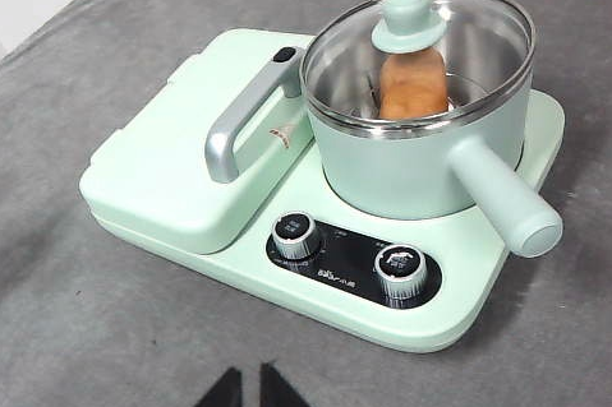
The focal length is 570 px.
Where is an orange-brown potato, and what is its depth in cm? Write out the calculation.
Position in the image: (412, 78)
Opposite edges: (380, 86), (445, 81)
Span in the image = √((445 - 380)² + (86 - 81)²) = 65 px
Physical span ≈ 4.4 cm
Distance from the camera = focal length · physical span / span in the image = 570 · 4.4 / 65 = 38.6 cm
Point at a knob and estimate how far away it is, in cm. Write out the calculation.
Position in the image: (295, 234)
Opposite edges: (272, 236), (320, 236)
Span in the image = 320 - 272 = 48 px
Physical span ≈ 3.5 cm
Distance from the camera = focal length · physical span / span in the image = 570 · 3.5 / 48 = 41.6 cm
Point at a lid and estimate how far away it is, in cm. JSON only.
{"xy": [148, 185], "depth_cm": 48.2}
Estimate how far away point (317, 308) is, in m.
0.406
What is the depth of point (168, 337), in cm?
48.5
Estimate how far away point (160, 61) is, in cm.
77.7
